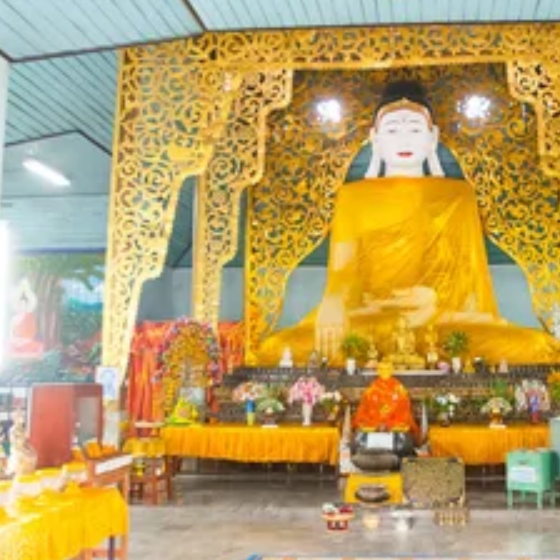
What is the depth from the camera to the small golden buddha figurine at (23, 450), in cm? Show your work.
Opposite edges: (19, 416), (18, 477)
True span across the line of sight ≈ 36.3 cm
Apparent span = √((19 - 18)² + (477 - 416)²) = 61 px
Focal length ≈ 710 px
Depth = focal length · true span / apparent span = 710 · 36.3 / 61 = 422.5 cm
